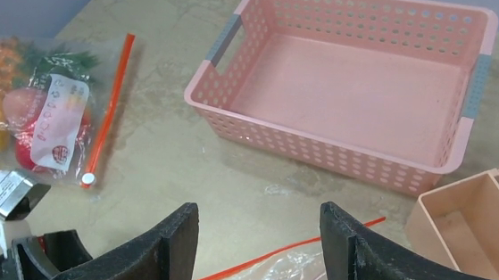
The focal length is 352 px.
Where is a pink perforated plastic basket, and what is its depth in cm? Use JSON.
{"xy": [344, 153], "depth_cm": 35.2}
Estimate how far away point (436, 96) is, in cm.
42.7
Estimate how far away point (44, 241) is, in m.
0.341
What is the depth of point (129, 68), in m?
0.570
